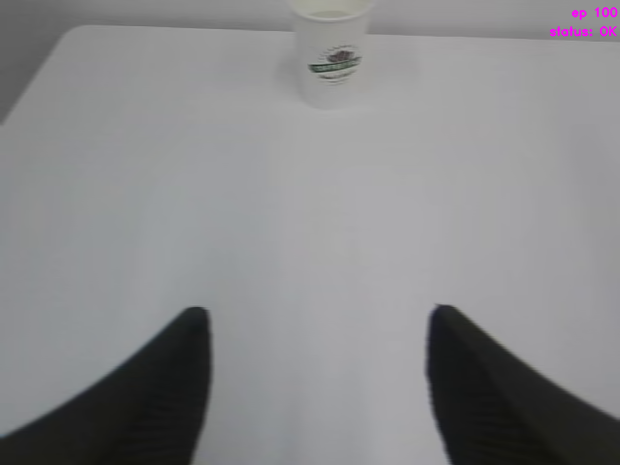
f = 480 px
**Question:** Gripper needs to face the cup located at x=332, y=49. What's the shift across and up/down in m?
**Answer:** For the TCP to aim directly at the cup located at x=332, y=49, the required in-plane correction is 0.017 metres to the right and 0.057 metres up.

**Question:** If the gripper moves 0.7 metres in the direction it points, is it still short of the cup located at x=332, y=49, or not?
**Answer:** no

